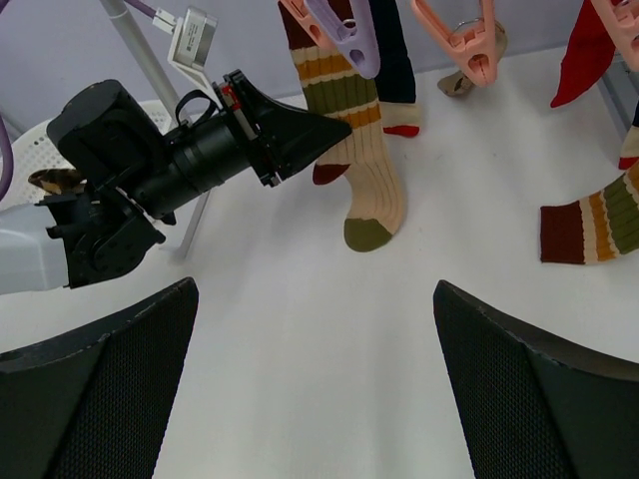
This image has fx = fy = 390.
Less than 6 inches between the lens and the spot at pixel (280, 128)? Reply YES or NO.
NO
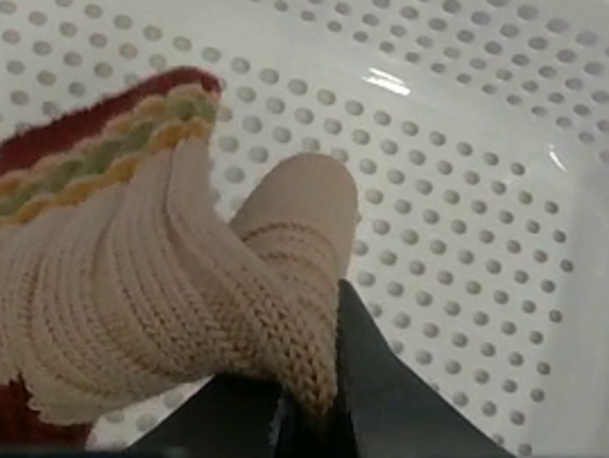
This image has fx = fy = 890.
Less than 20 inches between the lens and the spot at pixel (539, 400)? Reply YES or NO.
YES
